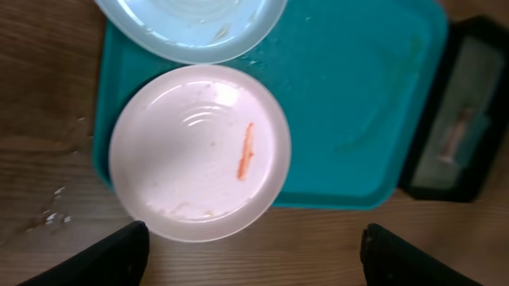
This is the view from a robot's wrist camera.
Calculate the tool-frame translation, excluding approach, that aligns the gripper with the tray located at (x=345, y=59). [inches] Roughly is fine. 4 in to the right, 1 in up
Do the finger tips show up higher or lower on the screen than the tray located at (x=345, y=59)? lower
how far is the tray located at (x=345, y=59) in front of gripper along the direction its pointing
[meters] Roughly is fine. 0.27 m
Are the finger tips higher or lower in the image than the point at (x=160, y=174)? lower
